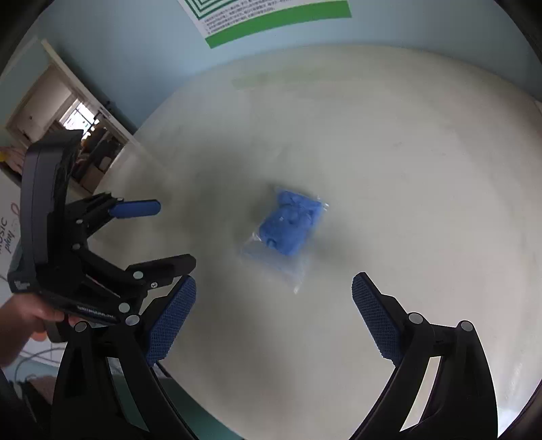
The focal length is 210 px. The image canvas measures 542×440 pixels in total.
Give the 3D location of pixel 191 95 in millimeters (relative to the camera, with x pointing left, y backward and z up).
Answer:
(232, -477, 352)

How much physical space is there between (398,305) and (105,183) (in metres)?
0.724

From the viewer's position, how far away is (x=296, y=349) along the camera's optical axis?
0.125m

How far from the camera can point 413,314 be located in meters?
0.067

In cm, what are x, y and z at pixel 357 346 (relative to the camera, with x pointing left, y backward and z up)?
(-5.5, -11.1, -8.4)

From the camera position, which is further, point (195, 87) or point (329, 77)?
point (195, 87)

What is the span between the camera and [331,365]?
111 millimetres

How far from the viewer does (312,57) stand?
337mm

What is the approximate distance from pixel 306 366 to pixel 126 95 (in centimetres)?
164.6

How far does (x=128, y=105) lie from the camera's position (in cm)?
107.3

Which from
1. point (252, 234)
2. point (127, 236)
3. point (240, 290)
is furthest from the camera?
point (127, 236)

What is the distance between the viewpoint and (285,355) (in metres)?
0.125

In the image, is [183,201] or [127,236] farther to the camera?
[127,236]

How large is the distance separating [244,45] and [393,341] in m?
0.736

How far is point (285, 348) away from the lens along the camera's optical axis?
0.128 metres

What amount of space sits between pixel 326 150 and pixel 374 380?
0.672 feet

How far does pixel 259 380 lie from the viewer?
121mm
